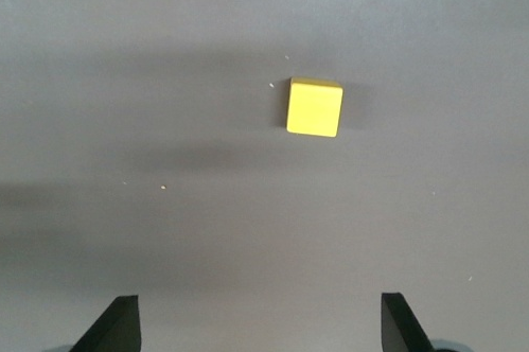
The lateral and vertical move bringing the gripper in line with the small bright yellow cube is 39 millimetres right and 74 millimetres up.
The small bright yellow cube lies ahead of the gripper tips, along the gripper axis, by 243 millimetres.
